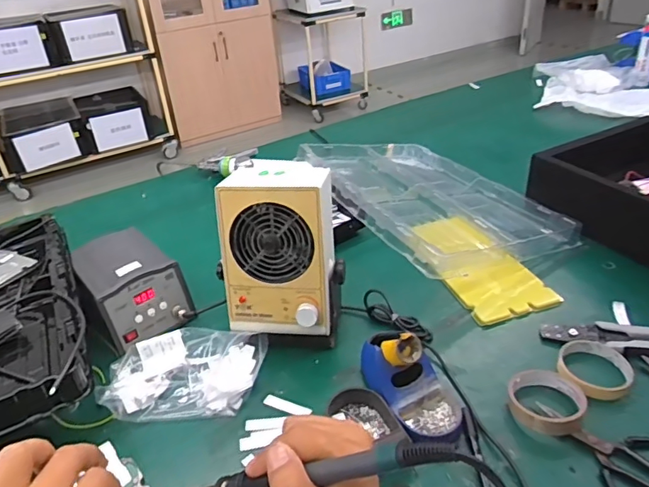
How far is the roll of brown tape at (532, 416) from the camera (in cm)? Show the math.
Edge pixels: (507, 402), (587, 402)
True span: about 9.7 cm
Span in pixels = 587 - 507 = 80 px
Focal length: about 490 px
Depth = focal length * true span / span in pixels = 490 * 9.7 / 80 = 59.4 cm
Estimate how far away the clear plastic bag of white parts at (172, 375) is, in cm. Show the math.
Edge pixels: (97, 387), (257, 375)
True span: about 21.7 cm
Span in pixels = sqrt((257 - 97)^2 + (387 - 375)^2) = 160 px
Depth = focal length * true span / span in pixels = 490 * 21.7 / 160 = 66.5 cm
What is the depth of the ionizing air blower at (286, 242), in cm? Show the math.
Edge pixels: (275, 160), (282, 335)
True span: about 24.7 cm
Span in pixels = sqrt((282 - 275)^2 + (335 - 160)^2) = 175 px
Depth = focal length * true span / span in pixels = 490 * 24.7 / 175 = 69.2 cm
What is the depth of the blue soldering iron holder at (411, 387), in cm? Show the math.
Edge pixels: (376, 334), (449, 442)
True span: about 16.1 cm
Span in pixels = sqrt((449 - 376)^2 + (442 - 334)^2) = 130 px
Depth = focal length * true span / span in pixels = 490 * 16.1 / 130 = 60.7 cm
